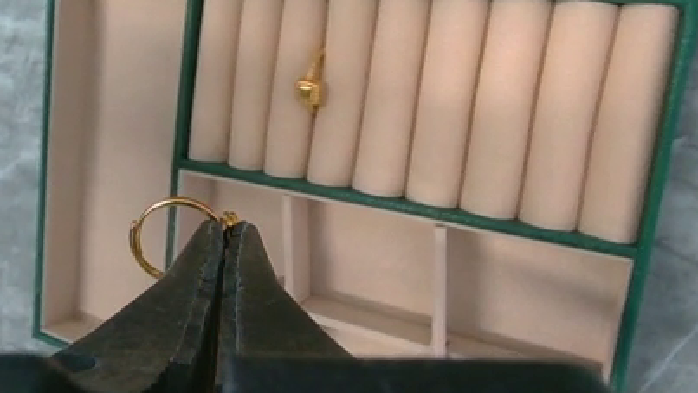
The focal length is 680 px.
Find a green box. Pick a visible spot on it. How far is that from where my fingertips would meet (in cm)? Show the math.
Where the fingertips would meet: pixel (227, 239), depth ~ 14.9 cm
Green box: pixel (97, 7), depth ~ 27.4 cm
Forward = object depth - fingertip depth = 27.4 - 14.9 = 12.5 cm
Right of the fingertips ~ -5.7 cm
Down from the fingertips ~ -7.8 cm
Distance = sqrt(forward**2 + right**2 + down**2) = sqrt(12.5**2 + (-5.7)**2 + (-7.8)**2) = 15.8 cm
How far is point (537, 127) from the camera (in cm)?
18.8
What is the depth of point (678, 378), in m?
0.194
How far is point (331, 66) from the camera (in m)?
0.214
